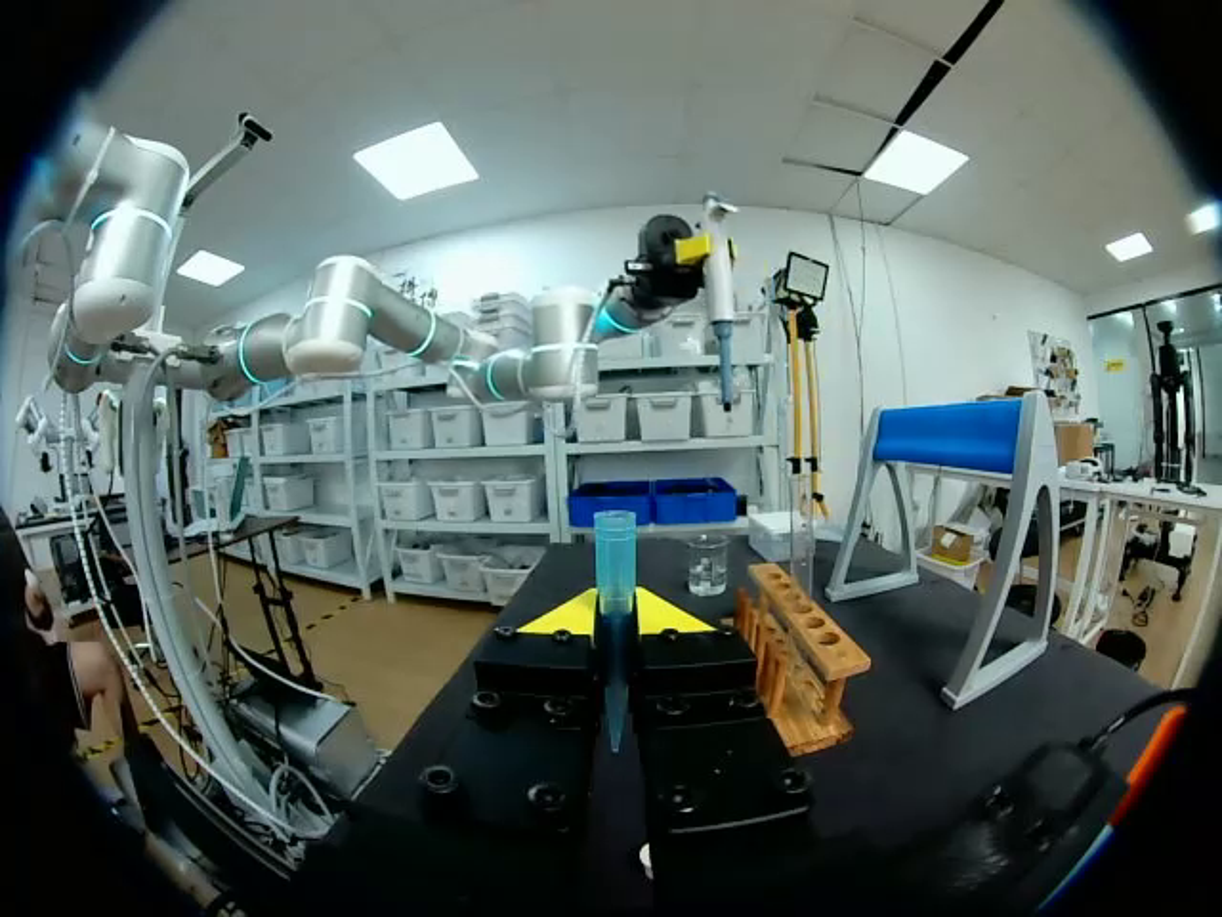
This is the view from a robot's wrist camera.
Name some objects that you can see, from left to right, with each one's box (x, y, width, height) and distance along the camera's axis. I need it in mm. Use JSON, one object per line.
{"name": "white storage bin", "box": [260, 422, 49, 35], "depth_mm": 2205}
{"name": "white storage bin", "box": [263, 476, 52, 36], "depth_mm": 2206}
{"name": "white storage bin", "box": [296, 527, 57, 40], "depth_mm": 2243}
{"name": "white storage bin", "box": [382, 480, 51, 42], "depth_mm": 2106}
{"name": "white box", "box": [388, 409, 45, 40], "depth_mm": 2158}
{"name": "white storage bin", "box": [395, 541, 48, 42], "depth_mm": 2188}
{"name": "white storage bin", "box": [430, 405, 53, 42], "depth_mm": 2143}
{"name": "white storage bin", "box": [430, 480, 57, 42], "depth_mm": 2123}
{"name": "white storage bin", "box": [481, 401, 57, 46], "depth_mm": 2108}
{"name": "white storage bin", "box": [481, 546, 65, 60], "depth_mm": 1933}
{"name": "white storage bin", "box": [483, 476, 61, 46], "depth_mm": 2116}
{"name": "blue plastic bin", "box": [567, 481, 86, 46], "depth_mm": 2012}
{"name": "white storage bin", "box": [575, 394, 53, 47], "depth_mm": 1987}
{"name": "white storage bin", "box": [632, 392, 59, 49], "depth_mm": 1945}
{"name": "white storage bin", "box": [651, 311, 57, 46], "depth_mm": 2022}
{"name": "blue plastic bin", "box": [653, 478, 84, 47], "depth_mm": 1958}
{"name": "white storage bin", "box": [697, 378, 59, 59], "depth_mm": 1959}
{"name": "wooden test tube rack", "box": [733, 564, 138, 191], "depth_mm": 319}
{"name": "cardboard box", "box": [930, 523, 44, 41], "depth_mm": 1636}

